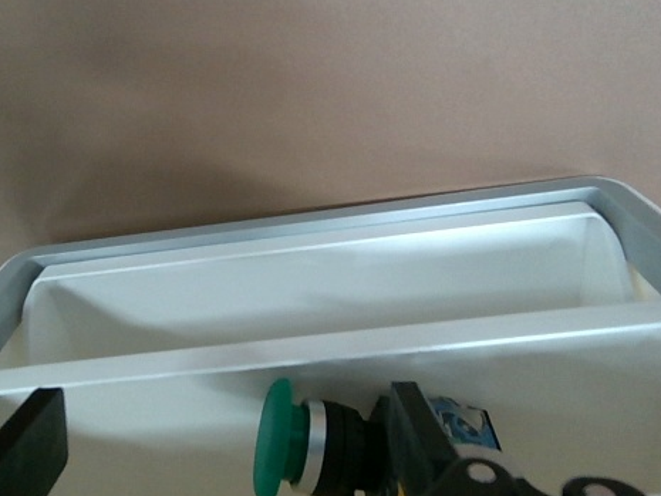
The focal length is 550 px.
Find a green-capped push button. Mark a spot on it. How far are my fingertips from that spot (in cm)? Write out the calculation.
Where the fingertips would meet: at (231, 396), depth: about 16.4 cm
Green-capped push button: at (282, 444), depth: about 16.9 cm
Ahead = object depth - fingertip depth = 16.9 - 16.4 = 0.5 cm
Right of the fingertips: about 1.5 cm
Down from the fingertips: about 1.7 cm
Straight-line distance = sqrt(ahead^2 + right^2 + down^2) = sqrt(0.5^2 + 1.5^2 + 1.7^2) = 2.3 cm
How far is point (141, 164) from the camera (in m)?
0.255
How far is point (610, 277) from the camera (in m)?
0.219
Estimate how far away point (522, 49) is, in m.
0.221
